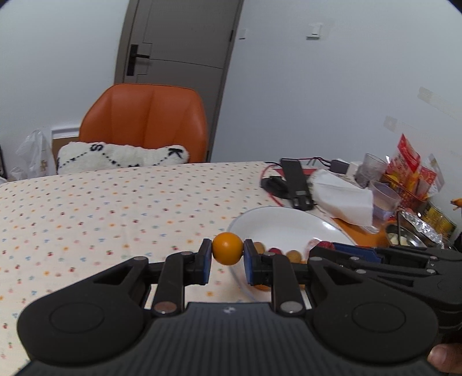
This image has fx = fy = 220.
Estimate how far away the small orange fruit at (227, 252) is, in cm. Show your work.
Physical size ≈ 2.4 cm
Endpoints: (227, 232), (227, 265)
Apparent size = 265 − 232 = 33 px
Depth = focal length × physical size ÷ apparent size = 220 × 2.4 ÷ 33 = 16.0 cm
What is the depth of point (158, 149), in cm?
67.9
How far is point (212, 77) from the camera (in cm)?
155.5
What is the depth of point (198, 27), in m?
1.260
